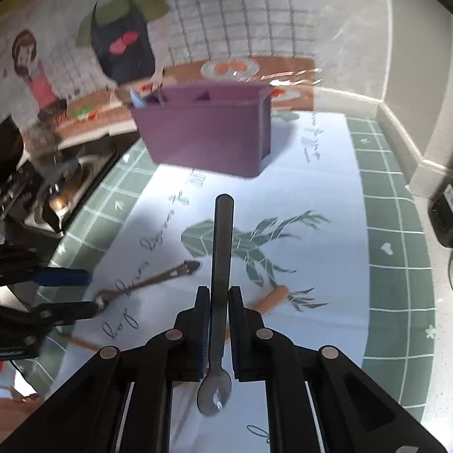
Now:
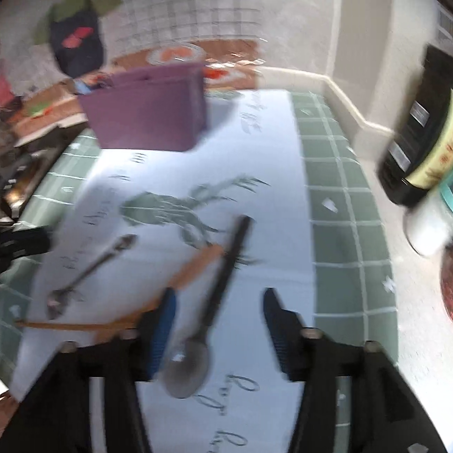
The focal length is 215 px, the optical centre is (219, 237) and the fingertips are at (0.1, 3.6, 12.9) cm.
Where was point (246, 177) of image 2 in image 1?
[310, 213]
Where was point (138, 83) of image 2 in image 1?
[201, 102]
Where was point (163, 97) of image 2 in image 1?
[227, 120]
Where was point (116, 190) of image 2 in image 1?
[175, 214]
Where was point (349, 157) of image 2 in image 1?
[406, 197]
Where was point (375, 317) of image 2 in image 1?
[414, 361]
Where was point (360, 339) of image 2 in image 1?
[398, 382]
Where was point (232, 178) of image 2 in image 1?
[297, 213]
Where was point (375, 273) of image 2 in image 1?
[420, 319]
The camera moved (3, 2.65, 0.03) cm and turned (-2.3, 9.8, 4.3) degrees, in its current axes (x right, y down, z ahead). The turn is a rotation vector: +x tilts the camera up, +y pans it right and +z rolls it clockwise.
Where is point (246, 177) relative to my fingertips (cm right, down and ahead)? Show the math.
Match in image 1: (310, 213)
Lens distortion: small
Corrected for the turn = (310, 213) rotated by (2.3, -9.8, -4.3) degrees = (267, 201)
Disparity in y = 201 - 177 = 24 px
Pixels from centre = 201 - 237 = -36 px
Depth = (focal length × move down - pixels from centre × move ahead) / disparity = (215 × 2.65 - (-36) × 0.03) / 24 = (569.75 - (-1.08)) / 24 = 570.83 / 24 = 23.8 cm
Right of the camera ≈ 3.0 cm
Down from the camera ≈ -6.8 cm
Offset = (right, down, depth) - fingertips = (3.0, -6.8, 23.8) - (0.1, 3.6, 12.9) = (2.9, -10.4, 10.9) cm
Between the fingers? no
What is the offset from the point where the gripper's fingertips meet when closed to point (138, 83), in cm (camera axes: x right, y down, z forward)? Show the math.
Match in image 1: (201, 102)
Lens distortion: too large to triangulate
Depth ≈ 18.5 cm
Right of the camera ≈ -9.2 cm
Down from the camera ≈ -17.5 cm
Offset = (right, down, depth) - fingertips = (-9.2, -17.5, 18.5) - (0.1, 3.6, 12.9) = (-9.3, -21.1, 5.6) cm
Between the fingers? no
